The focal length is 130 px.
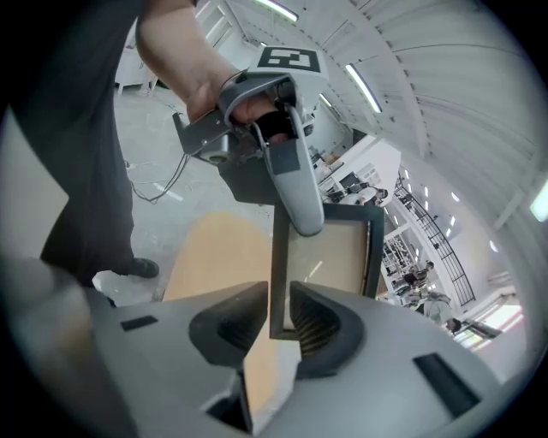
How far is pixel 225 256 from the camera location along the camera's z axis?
573mm

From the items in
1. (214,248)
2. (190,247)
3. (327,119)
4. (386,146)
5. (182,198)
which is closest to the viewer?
(190,247)

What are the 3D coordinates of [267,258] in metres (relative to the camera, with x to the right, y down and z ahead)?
(-0.069, 0.253, 0.736)

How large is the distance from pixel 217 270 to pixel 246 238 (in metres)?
0.25

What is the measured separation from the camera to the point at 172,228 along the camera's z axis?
0.81 meters

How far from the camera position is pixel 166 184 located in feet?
3.00

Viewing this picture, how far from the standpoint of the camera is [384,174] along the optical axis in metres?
4.12

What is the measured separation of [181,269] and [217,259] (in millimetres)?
166

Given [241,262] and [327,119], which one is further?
[327,119]

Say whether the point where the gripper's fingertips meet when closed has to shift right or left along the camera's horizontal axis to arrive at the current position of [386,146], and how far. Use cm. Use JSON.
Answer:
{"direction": "right", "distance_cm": 346.0}

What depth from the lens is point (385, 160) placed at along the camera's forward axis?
11.943 feet

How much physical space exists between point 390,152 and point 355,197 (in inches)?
131.08

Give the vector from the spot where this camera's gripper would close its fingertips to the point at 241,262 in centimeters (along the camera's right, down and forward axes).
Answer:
(-18.2, 18.1, 50.8)

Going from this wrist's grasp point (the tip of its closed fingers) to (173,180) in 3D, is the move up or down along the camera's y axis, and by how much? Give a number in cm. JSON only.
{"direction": "up", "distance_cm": 39.5}

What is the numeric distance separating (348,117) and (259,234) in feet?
19.14

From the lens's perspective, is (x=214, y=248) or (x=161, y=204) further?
(x=161, y=204)

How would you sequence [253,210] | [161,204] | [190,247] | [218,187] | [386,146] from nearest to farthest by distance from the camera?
[190,247]
[161,204]
[218,187]
[253,210]
[386,146]

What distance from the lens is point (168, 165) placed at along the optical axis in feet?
3.26

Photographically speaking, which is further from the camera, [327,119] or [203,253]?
[327,119]

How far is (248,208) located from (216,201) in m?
0.43

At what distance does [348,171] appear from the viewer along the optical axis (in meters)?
3.62

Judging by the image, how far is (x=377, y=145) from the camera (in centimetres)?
293.2

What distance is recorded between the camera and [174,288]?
0.35 meters

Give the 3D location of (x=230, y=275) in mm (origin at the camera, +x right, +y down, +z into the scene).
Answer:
(-222, 274, 536)

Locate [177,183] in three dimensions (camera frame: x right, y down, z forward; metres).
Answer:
(-0.959, -0.309, 1.008)

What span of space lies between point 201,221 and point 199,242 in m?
0.11

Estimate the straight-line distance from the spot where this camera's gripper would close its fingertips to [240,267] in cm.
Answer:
55.7
